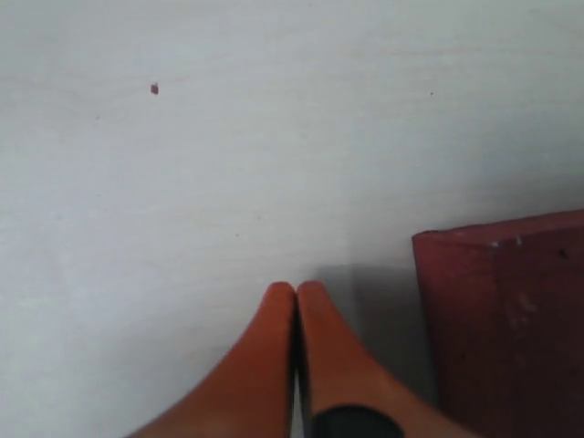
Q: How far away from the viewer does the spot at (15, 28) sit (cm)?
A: 14.0
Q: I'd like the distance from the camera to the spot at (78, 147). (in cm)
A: 13.8
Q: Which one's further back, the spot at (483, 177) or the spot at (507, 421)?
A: spot at (483, 177)
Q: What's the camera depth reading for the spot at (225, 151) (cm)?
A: 14.1
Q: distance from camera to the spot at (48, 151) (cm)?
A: 13.7
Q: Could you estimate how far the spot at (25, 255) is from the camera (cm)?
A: 13.4
